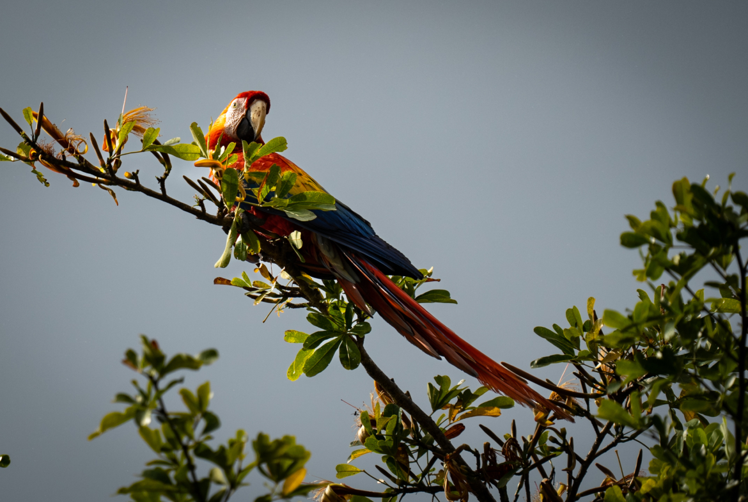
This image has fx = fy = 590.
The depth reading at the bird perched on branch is 101.8 centimeters.
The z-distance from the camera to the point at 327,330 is 93.2 centimeters.
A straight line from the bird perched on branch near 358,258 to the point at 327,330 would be 15.0 centimeters long.
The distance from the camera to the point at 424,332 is 90.2 centimeters.
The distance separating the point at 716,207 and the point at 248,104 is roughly 96.0 centimeters.
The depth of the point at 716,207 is 52.9 centimeters.
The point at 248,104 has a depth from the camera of 124.7 centimeters.
